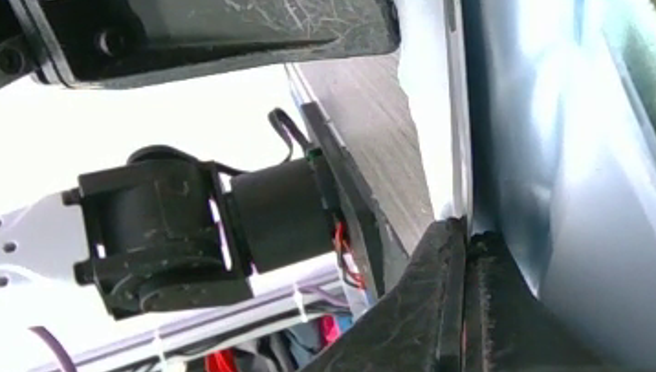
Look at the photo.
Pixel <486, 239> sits 13.1cm from the camera.
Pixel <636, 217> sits 8.8cm from the camera.
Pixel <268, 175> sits 48.8cm from the camera.
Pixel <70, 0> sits 18.2cm from the camera.
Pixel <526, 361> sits 8.2cm from the camera.
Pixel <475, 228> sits 13.4cm from the camera.
